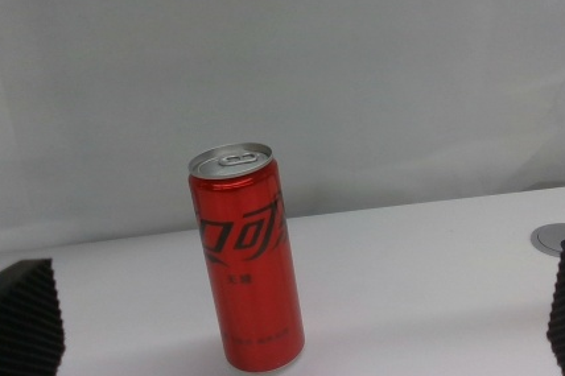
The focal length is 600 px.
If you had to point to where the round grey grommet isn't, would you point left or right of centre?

left

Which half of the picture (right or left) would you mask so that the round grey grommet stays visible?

left

